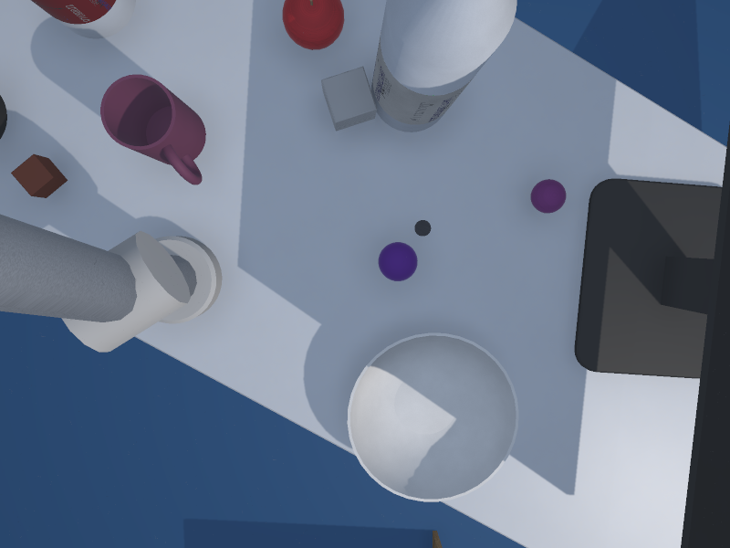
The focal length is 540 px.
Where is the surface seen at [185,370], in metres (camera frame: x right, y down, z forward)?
(-0.514, 0.276, 1.550)

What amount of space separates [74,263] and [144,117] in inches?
11.19

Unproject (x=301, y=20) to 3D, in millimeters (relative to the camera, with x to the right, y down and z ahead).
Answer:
(-63, -250, 534)

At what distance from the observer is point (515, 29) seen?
0.597m

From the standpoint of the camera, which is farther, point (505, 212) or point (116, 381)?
point (116, 381)

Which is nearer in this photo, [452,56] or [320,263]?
[452,56]

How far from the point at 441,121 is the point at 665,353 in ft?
1.208

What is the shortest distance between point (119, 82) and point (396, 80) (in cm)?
24.8

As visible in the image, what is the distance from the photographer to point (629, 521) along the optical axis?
640 millimetres

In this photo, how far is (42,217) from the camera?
0.591 meters

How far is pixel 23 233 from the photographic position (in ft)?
0.991

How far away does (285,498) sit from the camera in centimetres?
158.7

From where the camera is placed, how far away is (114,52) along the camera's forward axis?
583 millimetres

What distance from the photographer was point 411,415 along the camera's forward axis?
61.7 cm

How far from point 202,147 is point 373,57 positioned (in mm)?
212

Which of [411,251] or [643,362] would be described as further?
[643,362]

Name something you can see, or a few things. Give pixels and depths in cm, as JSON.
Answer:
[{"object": "ball", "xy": [547, 195], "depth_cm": 57.5}, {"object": "coin", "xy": [422, 227], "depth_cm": 60.6}, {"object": "bowl", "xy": [432, 416], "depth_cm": 61.8}]

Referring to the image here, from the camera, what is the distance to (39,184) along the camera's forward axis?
1.834 ft
